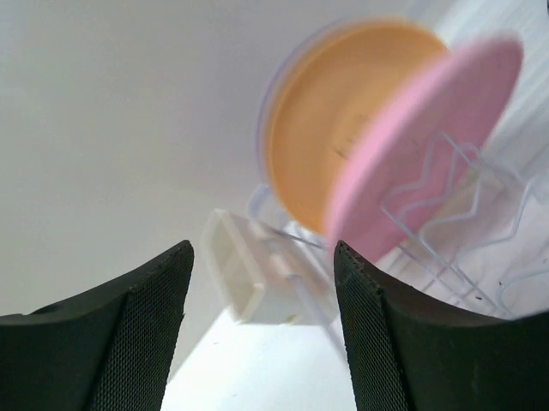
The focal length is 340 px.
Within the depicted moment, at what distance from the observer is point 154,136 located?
36.5 centimetres

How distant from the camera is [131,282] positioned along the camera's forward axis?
0.097 metres

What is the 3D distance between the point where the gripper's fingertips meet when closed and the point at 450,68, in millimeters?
149

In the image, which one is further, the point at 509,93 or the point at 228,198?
the point at 228,198

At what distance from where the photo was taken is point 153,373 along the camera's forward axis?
4.05 inches

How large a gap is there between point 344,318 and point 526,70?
1.199ft

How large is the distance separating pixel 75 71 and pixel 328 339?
0.363 meters

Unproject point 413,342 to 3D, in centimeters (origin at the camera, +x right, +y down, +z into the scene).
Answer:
(2.6, 2.5, 6.3)

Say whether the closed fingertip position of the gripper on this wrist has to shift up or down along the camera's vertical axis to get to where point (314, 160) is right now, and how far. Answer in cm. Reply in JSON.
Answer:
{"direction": "up", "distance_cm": 6.1}

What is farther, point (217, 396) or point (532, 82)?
point (217, 396)

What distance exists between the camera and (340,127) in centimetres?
31.1

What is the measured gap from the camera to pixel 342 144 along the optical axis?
31.5 cm

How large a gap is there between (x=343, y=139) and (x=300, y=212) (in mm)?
79

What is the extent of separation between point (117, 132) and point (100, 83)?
0.049 m

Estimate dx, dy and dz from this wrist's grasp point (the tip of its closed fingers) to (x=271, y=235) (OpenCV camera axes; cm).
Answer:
(0.3, 1.0, 19.6)

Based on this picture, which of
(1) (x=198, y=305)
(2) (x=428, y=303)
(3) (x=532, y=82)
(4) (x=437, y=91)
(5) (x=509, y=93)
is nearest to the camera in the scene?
(2) (x=428, y=303)

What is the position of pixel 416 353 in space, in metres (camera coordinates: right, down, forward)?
(0.026, 0.027, 0.061)

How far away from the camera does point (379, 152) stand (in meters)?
0.203

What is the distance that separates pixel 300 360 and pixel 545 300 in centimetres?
23.3

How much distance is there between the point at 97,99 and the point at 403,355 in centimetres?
35.3

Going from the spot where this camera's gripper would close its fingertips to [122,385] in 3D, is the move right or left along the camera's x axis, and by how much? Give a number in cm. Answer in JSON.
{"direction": "left", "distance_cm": 3.2}

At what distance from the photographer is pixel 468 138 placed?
29.3 centimetres

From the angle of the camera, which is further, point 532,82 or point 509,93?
point 532,82

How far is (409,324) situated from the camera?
6.5 centimetres

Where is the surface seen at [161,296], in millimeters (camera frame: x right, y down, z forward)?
(-37, 29, 109)

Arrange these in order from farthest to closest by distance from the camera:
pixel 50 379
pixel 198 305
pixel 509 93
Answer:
pixel 198 305
pixel 509 93
pixel 50 379

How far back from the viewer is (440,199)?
1.089 ft
